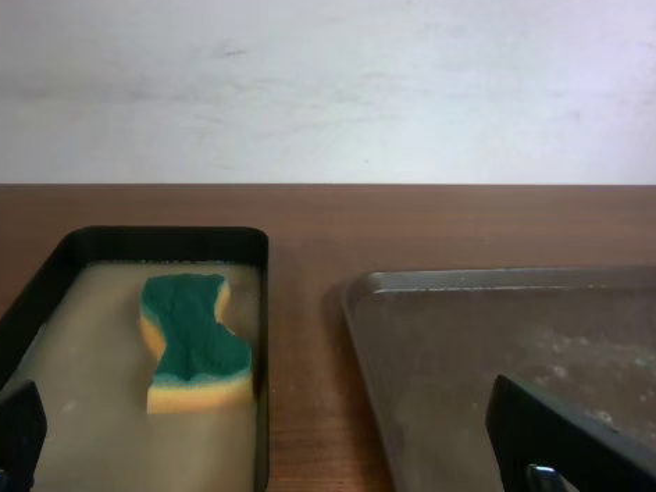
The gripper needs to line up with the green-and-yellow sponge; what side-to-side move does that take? 4.0 cm left
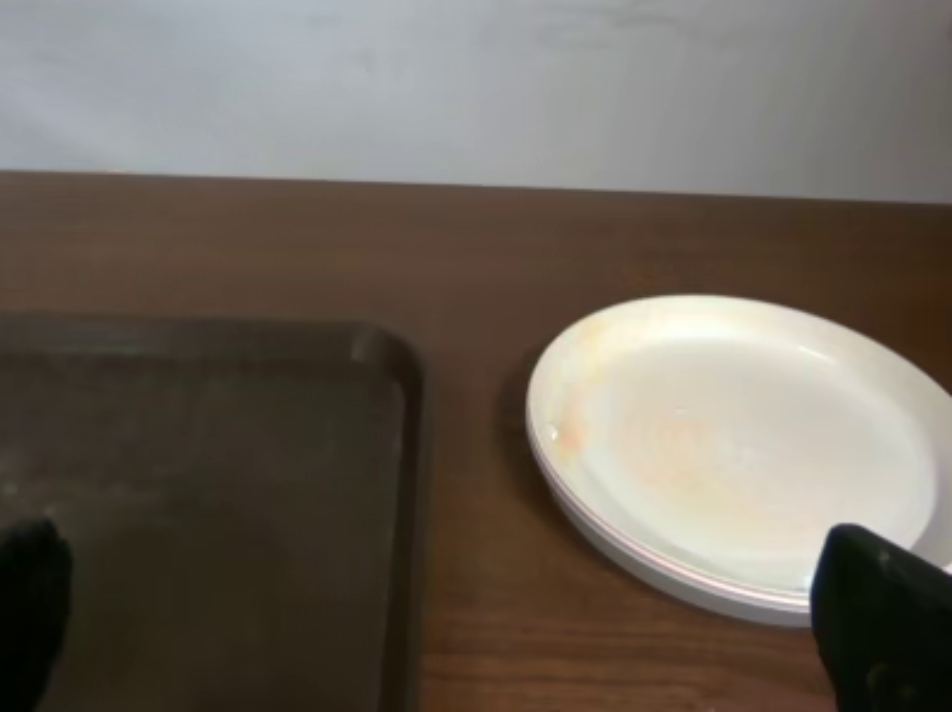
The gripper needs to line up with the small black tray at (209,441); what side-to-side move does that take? 10.5 cm left
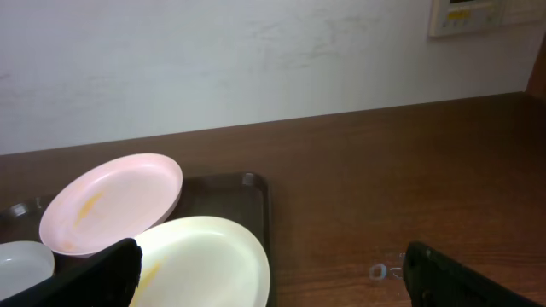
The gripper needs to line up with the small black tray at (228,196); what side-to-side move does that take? 6.3 cm left
